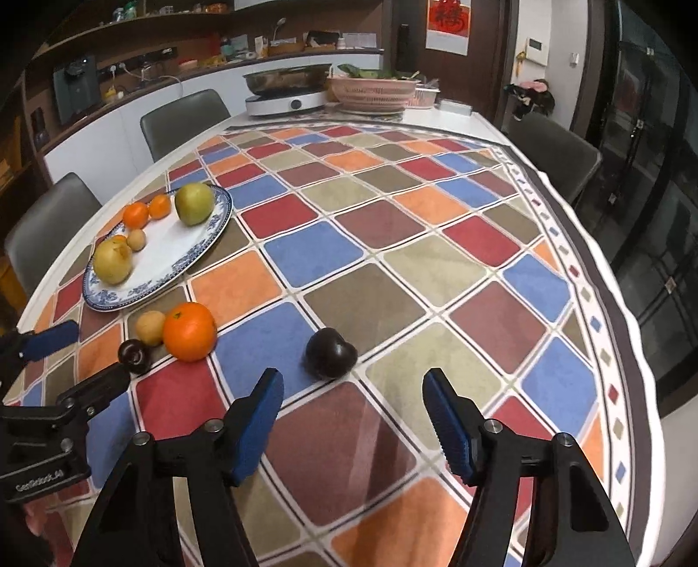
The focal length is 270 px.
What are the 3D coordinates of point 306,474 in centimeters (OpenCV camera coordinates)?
(-2.5, 9.3, 12.1)

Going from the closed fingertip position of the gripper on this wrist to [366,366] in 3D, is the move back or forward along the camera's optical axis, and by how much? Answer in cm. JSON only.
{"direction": "forward", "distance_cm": 3.3}

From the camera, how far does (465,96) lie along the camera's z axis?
1.565 metres

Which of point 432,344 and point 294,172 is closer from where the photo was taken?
point 432,344

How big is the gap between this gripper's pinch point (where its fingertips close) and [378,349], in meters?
0.044

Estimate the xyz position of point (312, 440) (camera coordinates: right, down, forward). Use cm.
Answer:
(-2.3, 7.7, 13.3)

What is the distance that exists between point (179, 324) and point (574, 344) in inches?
11.71

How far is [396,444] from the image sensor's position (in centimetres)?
13.2

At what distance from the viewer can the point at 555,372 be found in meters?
0.154

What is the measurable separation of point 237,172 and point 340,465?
39.7cm

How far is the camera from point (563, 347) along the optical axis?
16.7 cm

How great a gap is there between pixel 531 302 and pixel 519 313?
21 mm

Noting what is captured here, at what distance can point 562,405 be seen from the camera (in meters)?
0.137

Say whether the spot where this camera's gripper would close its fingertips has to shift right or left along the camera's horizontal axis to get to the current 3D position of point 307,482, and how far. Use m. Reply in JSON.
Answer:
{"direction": "left", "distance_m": 0.025}

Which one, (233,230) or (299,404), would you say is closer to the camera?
(299,404)

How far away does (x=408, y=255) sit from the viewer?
0.743 feet

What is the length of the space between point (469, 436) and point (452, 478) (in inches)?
3.14

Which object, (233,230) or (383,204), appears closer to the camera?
(233,230)

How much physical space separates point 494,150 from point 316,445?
0.606 meters

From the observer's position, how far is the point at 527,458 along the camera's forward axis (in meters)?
0.057

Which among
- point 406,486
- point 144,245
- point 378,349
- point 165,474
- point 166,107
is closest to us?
point 165,474

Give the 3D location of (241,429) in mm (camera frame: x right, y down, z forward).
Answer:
(-34, 39, 70)

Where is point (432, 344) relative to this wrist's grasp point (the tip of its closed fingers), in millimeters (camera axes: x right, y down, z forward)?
(51, -7, 43)

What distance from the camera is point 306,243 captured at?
23.6 centimetres

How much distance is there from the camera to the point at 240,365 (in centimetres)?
16.1

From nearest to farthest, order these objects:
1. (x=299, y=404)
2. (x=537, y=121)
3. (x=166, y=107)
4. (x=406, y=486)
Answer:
(x=406, y=486)
(x=299, y=404)
(x=537, y=121)
(x=166, y=107)

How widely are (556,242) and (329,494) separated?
343 millimetres
